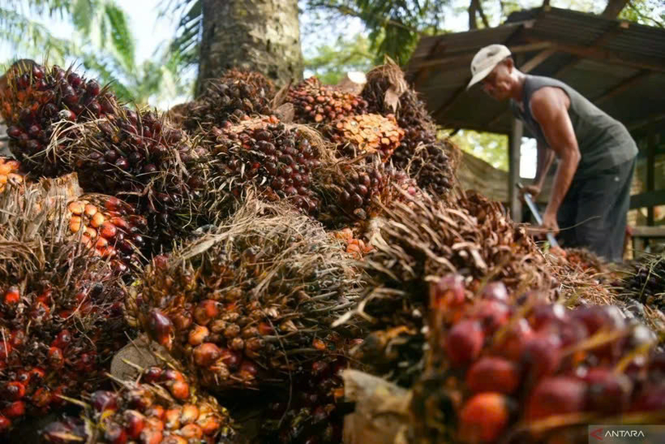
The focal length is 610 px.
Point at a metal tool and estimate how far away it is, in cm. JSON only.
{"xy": [537, 215], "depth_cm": 302.0}
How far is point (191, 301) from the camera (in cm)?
133.4
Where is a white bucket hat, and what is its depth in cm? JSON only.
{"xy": [486, 62], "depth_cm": 284.3}
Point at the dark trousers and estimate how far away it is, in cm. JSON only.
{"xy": [597, 212], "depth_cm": 302.0}
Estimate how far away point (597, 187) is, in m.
3.02
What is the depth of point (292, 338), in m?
1.35
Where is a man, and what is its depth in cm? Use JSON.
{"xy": [574, 148], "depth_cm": 277.6}
